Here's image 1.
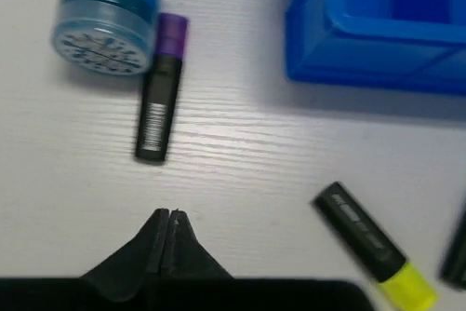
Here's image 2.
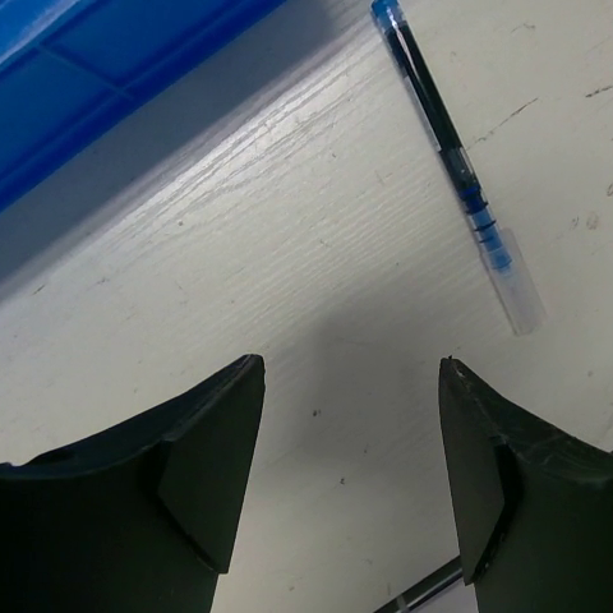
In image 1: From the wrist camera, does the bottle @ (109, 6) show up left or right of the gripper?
Left
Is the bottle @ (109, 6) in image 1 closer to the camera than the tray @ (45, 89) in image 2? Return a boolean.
False
